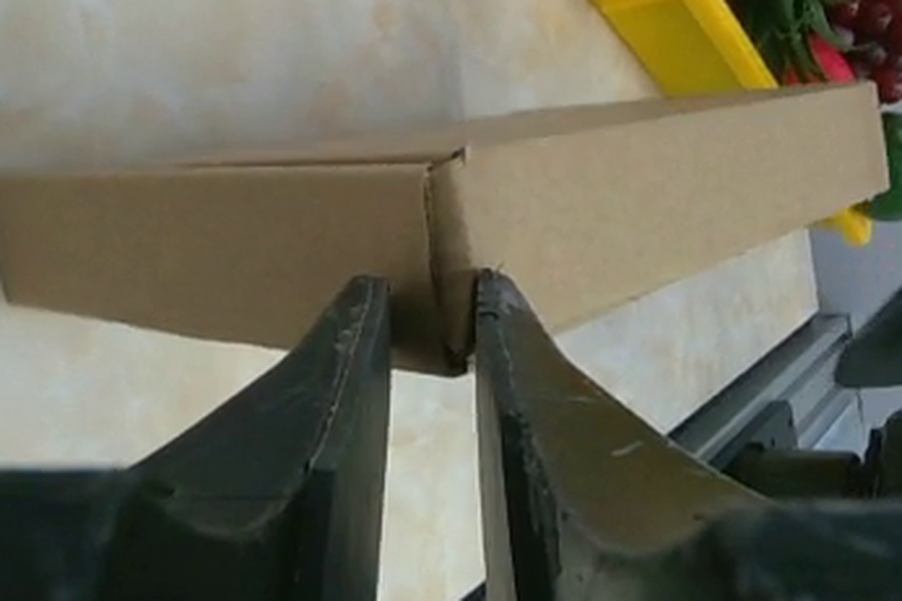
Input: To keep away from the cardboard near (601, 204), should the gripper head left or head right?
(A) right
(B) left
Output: B
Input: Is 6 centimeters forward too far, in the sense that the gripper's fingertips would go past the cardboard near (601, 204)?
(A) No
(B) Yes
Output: B
